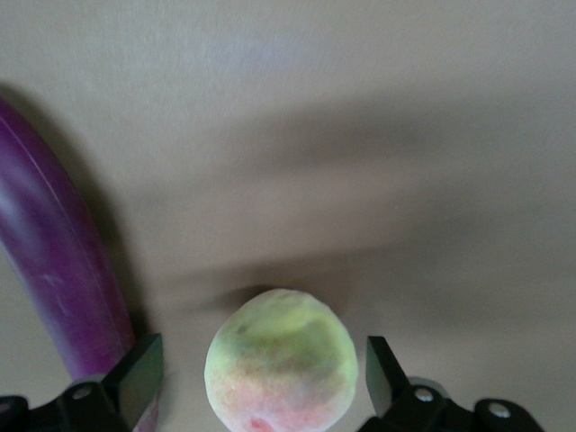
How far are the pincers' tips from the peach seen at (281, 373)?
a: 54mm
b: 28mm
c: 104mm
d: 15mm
d
